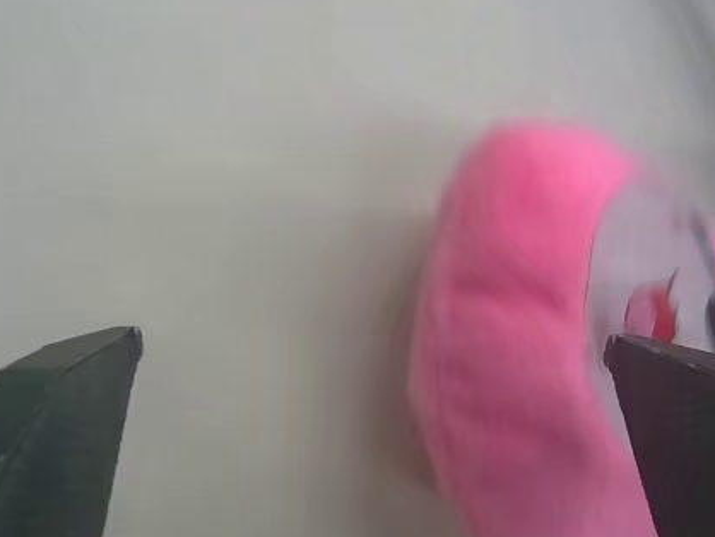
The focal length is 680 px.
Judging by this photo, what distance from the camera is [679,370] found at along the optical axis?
8.4 centimetres

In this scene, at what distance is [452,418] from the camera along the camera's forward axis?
0.11m

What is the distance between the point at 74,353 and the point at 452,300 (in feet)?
0.20

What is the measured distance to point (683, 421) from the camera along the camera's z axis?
82 mm

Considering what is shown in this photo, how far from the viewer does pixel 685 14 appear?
226 millimetres

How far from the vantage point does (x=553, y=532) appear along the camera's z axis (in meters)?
0.10

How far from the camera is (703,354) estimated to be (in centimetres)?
8.6

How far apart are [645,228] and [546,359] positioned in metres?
0.04

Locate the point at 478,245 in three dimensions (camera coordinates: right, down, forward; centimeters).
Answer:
(2.1, -0.4, 11.7)

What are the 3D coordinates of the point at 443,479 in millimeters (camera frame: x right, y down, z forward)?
(14, 36, 111)

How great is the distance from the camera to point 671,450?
0.08m

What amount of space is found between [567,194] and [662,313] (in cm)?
3.6

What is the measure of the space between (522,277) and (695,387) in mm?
38

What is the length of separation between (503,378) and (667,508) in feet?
0.11

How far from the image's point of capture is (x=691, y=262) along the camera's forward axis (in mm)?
143

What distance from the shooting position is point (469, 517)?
0.11m

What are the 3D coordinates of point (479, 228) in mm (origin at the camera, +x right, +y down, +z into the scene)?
(21, -7, 118)
